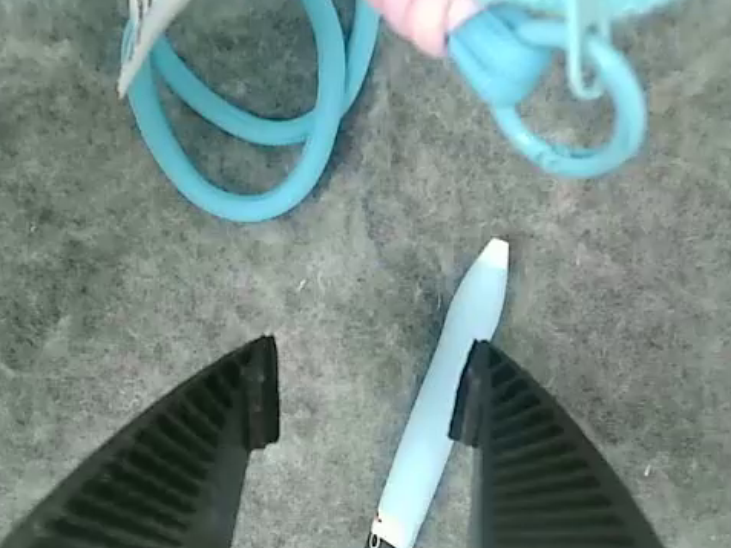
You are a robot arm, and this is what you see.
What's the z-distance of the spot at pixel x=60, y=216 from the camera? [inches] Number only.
6.0
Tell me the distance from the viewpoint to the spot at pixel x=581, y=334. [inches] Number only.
6.4
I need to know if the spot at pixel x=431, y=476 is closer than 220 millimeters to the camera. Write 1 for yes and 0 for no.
1
